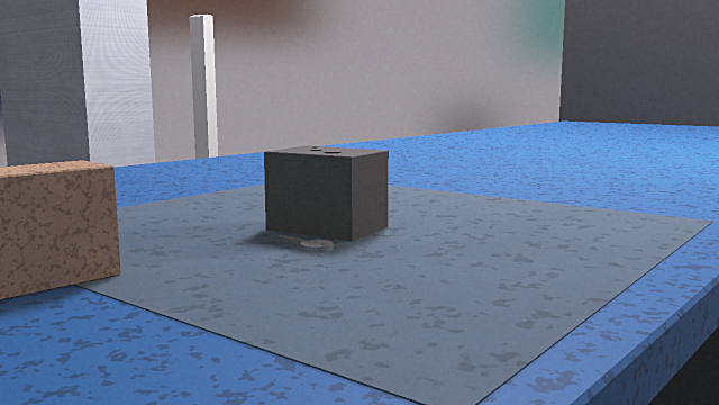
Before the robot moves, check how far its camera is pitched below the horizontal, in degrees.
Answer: roughly 10°
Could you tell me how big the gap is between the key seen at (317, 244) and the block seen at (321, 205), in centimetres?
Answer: roughly 1.6 centimeters
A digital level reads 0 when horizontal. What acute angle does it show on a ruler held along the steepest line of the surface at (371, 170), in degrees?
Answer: roughly 90°
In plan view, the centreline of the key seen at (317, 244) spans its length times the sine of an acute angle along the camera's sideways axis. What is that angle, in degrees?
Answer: roughly 56°
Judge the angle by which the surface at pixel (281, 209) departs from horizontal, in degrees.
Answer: roughly 90°
